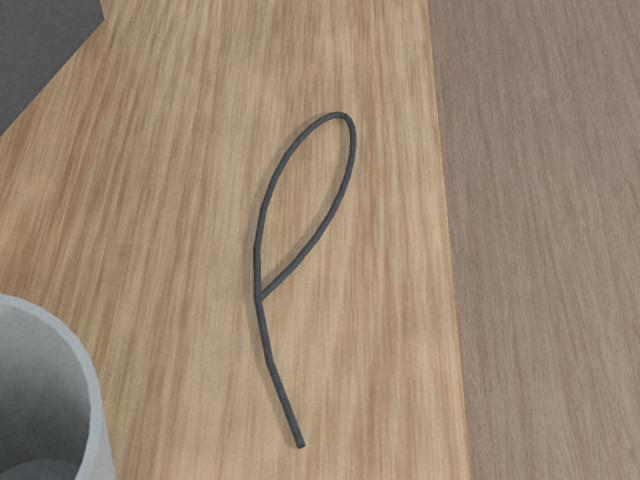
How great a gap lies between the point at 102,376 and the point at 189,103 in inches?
6.51

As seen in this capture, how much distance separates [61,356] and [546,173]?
1.25 m

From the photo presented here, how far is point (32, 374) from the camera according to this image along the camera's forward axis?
0.835ft

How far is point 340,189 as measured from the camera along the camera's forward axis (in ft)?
1.26

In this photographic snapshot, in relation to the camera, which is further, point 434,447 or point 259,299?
point 259,299

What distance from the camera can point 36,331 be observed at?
23.2 centimetres

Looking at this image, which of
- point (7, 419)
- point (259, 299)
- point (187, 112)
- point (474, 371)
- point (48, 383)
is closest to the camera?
point (48, 383)

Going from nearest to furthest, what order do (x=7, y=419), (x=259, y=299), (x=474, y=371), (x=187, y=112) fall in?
1. (x=7, y=419)
2. (x=259, y=299)
3. (x=187, y=112)
4. (x=474, y=371)

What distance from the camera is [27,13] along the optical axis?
1.286ft

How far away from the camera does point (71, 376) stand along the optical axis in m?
0.24

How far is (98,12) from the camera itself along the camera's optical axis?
17.78 inches

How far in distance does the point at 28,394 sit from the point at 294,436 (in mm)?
104

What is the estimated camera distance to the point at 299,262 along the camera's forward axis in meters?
0.36

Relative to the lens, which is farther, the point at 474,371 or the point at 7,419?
the point at 474,371

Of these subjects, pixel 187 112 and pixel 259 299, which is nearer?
pixel 259 299

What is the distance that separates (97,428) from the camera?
20.5 centimetres

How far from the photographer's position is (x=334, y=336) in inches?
13.36

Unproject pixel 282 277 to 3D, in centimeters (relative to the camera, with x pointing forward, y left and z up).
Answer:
(35.3, 1.7, -1.7)

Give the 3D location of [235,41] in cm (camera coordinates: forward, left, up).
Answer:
(45.1, 5.0, 11.7)

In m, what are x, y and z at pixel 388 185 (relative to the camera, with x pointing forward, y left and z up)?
(0.390, -0.035, 0.028)

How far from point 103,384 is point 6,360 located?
0.253 ft

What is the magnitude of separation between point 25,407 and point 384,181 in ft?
0.67

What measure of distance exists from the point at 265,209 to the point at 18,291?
0.12 m
